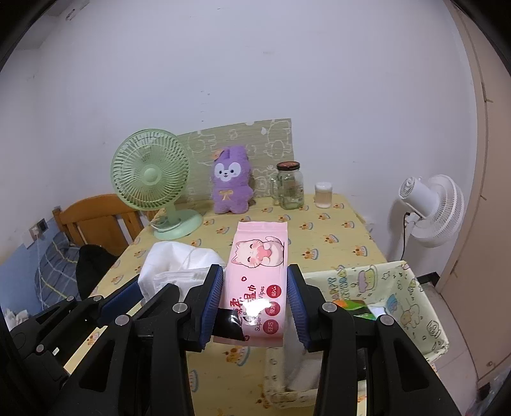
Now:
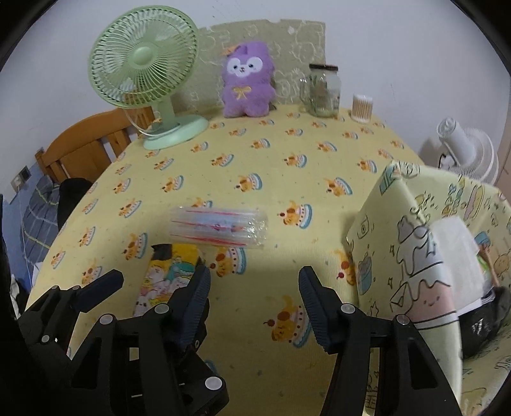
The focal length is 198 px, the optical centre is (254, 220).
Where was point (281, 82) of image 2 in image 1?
[259, 178]
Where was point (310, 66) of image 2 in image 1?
[278, 167]
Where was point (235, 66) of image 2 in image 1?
[220, 171]
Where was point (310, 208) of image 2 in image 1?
hidden
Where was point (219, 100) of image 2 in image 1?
[211, 195]
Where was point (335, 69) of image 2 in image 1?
[297, 167]
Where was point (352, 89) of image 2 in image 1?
[318, 175]
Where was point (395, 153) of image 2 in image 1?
[342, 236]
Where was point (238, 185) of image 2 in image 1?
hidden
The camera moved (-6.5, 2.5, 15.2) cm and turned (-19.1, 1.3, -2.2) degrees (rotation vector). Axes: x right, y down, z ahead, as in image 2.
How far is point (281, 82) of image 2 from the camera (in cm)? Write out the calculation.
Match in image 1: (259, 178)
Lens distortion: too large to triangulate
Estimated depth: about 46.1 cm
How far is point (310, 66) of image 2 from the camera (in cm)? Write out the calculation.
Match in image 1: (278, 167)
Lens distortion: too large to triangulate
Estimated depth: about 34.3 cm
